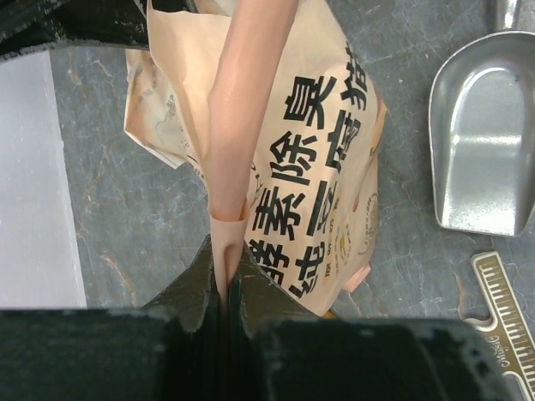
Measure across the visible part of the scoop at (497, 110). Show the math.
Actual size ≈ 13.9 cm
Edges: (450, 229), (529, 32)
Apparent size = sqrt((529 - 450)^2 + (229 - 32)^2) = 212 px
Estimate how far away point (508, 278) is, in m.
0.291
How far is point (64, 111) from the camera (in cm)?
56.0
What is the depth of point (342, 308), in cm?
36.9
